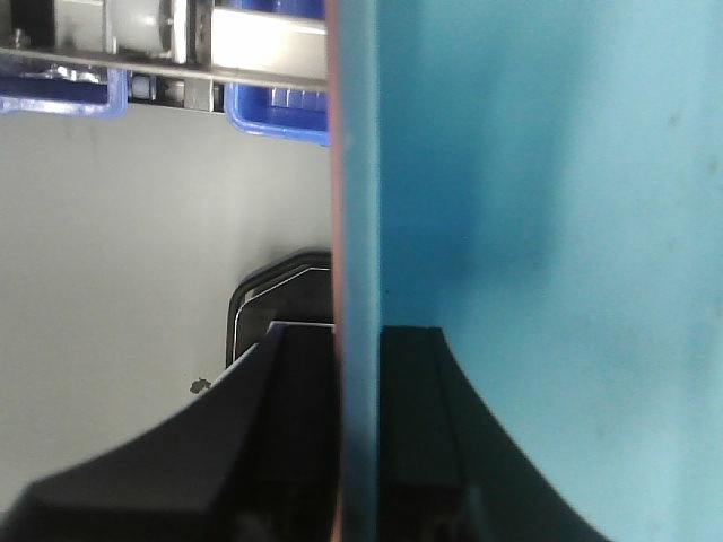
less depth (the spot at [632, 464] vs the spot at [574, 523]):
the spot at [574, 523]
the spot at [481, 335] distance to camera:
16 cm
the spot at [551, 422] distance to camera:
17 cm
